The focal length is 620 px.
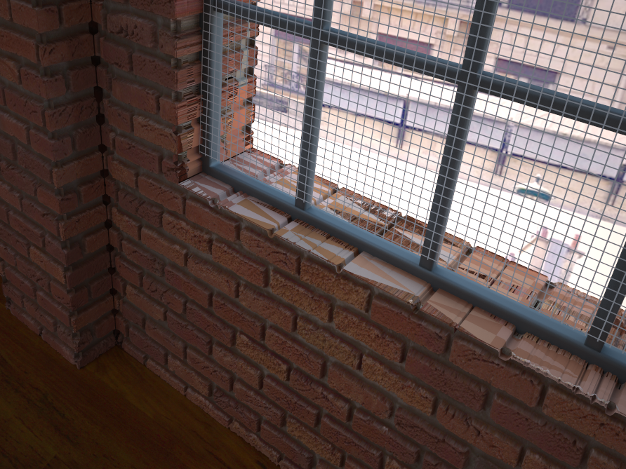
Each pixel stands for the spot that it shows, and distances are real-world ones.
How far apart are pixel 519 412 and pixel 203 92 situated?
90cm

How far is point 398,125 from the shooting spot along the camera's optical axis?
492cm

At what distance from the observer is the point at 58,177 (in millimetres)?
1487

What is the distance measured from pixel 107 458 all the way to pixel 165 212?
65 centimetres

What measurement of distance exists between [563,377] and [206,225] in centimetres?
80

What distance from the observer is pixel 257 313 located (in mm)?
1449

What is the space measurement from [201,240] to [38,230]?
0.52 metres

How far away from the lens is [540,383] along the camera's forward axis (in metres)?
1.07

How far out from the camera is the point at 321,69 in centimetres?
116

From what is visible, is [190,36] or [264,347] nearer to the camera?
[190,36]

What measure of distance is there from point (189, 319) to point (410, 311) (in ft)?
2.24

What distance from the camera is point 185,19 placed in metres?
1.25

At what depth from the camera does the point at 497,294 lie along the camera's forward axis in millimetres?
1166

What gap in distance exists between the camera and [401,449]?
52.8 inches

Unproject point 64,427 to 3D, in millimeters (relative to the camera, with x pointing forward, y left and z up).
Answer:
(1692, 657, -509)

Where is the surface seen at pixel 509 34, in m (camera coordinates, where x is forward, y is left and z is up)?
(4.20, -1.37, 1.39)

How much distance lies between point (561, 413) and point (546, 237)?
13.2 ft

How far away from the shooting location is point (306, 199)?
1.32m

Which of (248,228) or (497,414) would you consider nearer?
(497,414)

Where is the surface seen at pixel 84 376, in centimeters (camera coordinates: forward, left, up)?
(183, 66, -41)

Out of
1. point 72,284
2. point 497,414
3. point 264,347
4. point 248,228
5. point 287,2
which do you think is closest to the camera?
point 497,414

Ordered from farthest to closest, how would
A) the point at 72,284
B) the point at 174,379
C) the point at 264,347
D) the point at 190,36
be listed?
1. the point at 174,379
2. the point at 72,284
3. the point at 264,347
4. the point at 190,36

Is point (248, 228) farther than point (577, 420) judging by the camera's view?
Yes
